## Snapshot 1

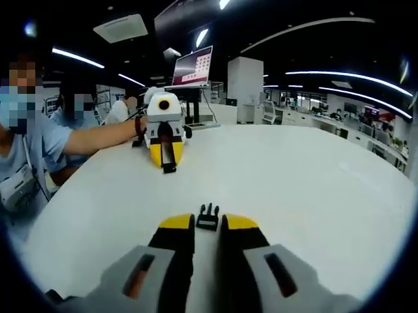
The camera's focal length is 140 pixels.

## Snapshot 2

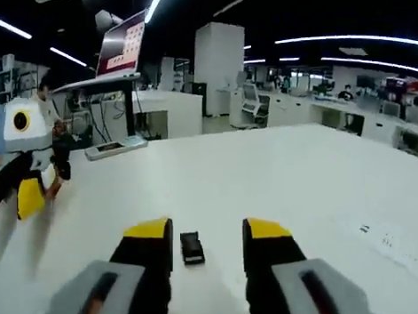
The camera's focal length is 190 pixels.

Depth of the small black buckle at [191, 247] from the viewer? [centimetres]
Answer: 16.1
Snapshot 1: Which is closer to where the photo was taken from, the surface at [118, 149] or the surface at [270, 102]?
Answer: surface at [118, 149]
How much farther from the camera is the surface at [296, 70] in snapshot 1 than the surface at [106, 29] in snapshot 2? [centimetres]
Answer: 252.8
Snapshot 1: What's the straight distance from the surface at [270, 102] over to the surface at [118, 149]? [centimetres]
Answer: 358.2
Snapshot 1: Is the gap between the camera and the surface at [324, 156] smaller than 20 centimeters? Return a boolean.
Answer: False
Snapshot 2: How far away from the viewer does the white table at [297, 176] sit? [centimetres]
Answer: 31.5
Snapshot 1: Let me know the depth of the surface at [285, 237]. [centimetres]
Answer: 9.9
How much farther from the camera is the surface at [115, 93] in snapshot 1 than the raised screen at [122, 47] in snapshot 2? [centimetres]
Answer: 385.7
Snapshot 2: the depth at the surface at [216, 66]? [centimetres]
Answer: 439.5
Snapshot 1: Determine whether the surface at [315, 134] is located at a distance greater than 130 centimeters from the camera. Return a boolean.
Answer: False
